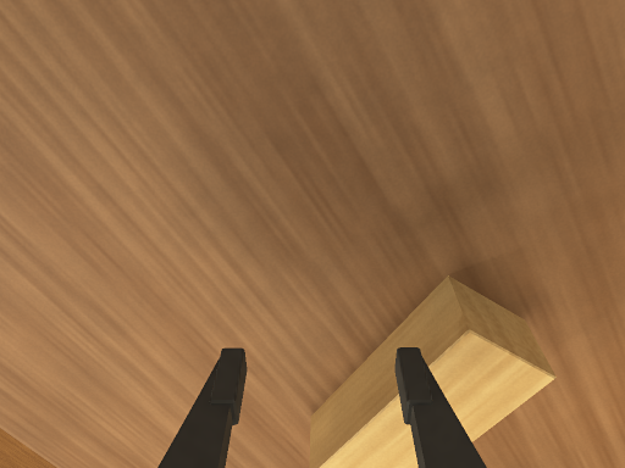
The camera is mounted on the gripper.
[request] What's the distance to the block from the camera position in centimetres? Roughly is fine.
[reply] 13
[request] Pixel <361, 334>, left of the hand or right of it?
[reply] right
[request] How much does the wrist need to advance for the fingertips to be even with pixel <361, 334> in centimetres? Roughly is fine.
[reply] 3
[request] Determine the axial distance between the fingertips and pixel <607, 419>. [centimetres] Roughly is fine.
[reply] 3
